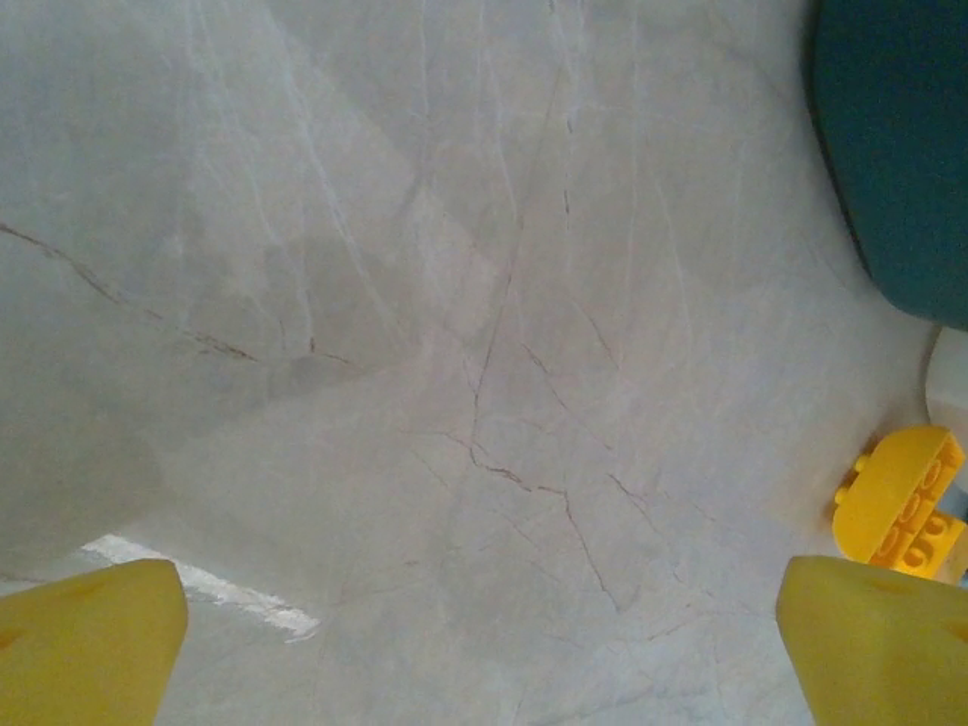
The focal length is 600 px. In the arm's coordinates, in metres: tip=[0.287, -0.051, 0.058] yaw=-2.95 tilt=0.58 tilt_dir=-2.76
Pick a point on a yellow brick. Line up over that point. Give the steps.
Yellow brick: at (902, 501)
Going straight down, the gripper lands at: (372, 474)
Offset right in the image ≈ 0.201 m
Offset up in the image ≈ -0.065 m
Image right, in the arm's axes = (cos(yaw), sin(yaw)) = (cos(-2.95), sin(-2.95)) = (-0.982, -0.190)
Image up, in the arm's axes = (-sin(yaw), cos(yaw)) = (0.190, -0.982)
Move = offset right × image right + offset up × image up = 0.201 × (-0.982, -0.190) + (-0.065) × (0.190, -0.982) = (-0.210, 0.026) m
Goal = tip + move = (0.287, -0.051) + (-0.210, 0.026) = (0.077, -0.025) m
Length of the move = √((-0.210)² + 0.026²) = 0.212 m
Lined up before the move (within 0.02 m)? 0.212 ≥ 0.02, so no
